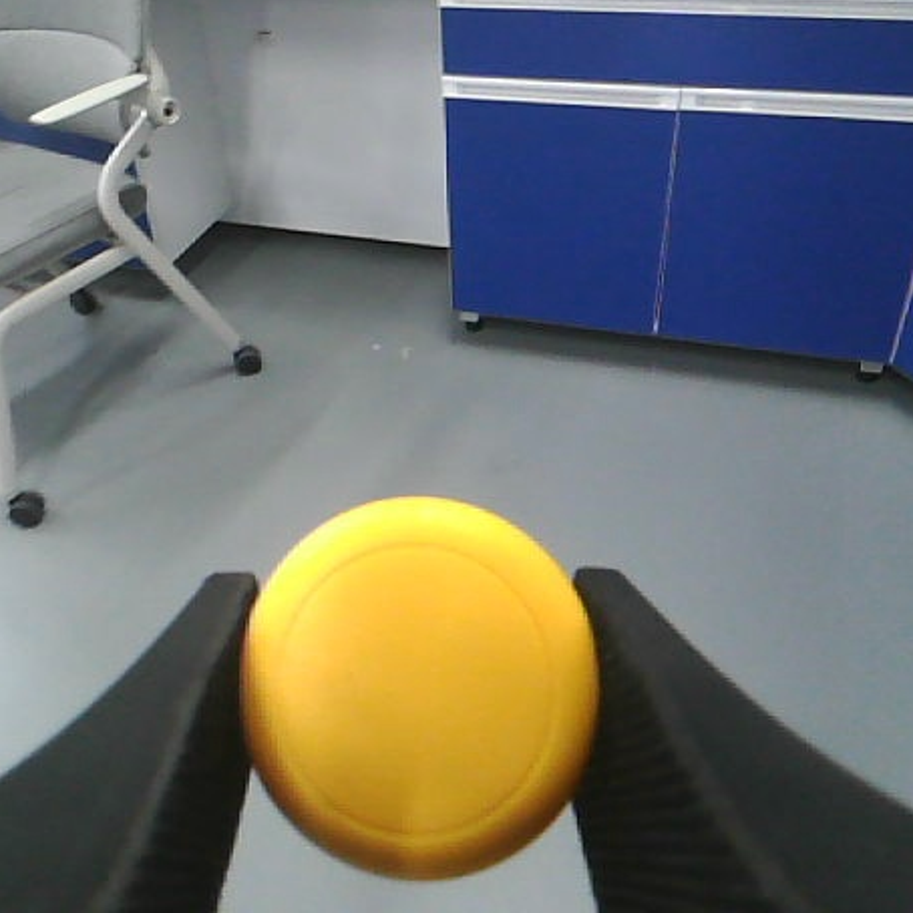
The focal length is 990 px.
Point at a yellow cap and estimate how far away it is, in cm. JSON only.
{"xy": [421, 690], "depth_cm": 9.9}
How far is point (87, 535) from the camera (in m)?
1.607
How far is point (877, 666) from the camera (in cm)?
131.7
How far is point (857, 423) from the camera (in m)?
1.713
